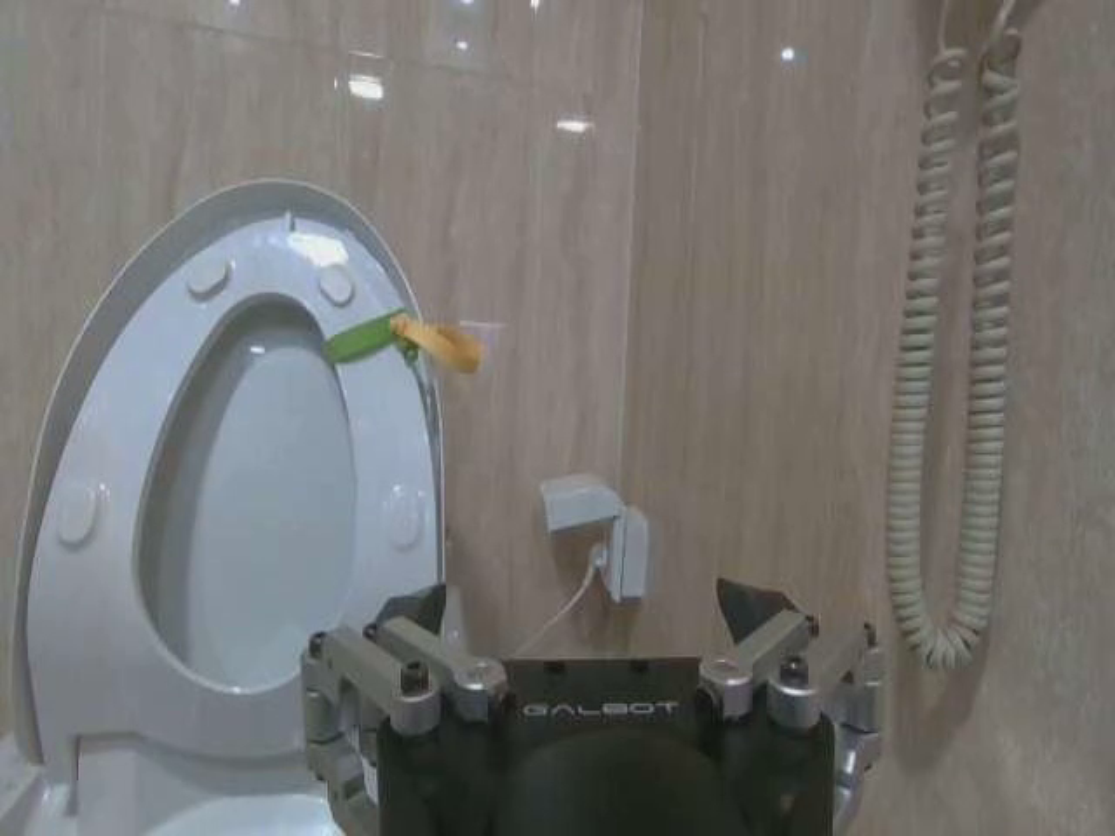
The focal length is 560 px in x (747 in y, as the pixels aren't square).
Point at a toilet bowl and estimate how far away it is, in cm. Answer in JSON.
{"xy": [234, 500], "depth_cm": 60.6}
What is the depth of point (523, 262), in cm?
94.1
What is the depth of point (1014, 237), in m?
0.303
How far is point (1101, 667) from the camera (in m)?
0.261
